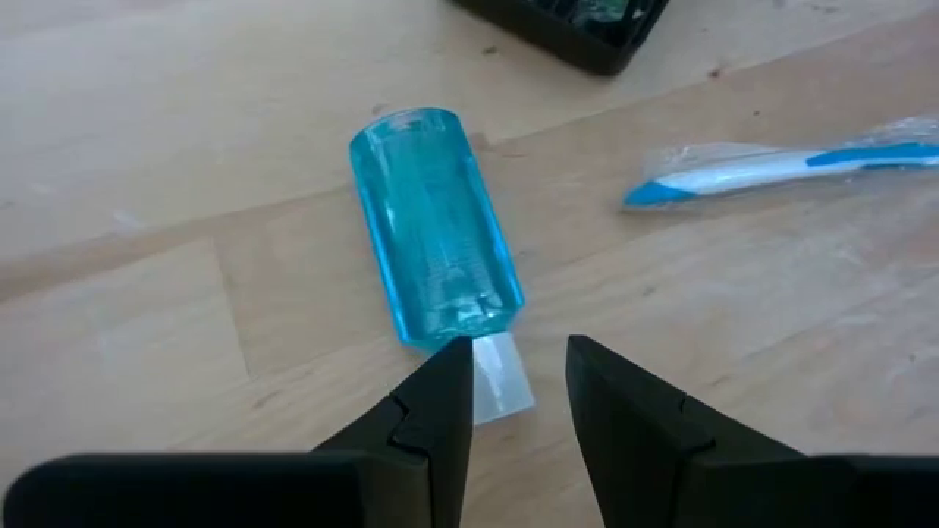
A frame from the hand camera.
Question for the scene: gripper goes 1.3 cm ahead in its facing direction — is the small blue bottle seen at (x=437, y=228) still beyond it? Reply YES or NO. YES
With respect to the gripper, is the small blue bottle located on the left or on the right? Left
End effector frame, image vertical: up or down toward the small blue bottle? Up
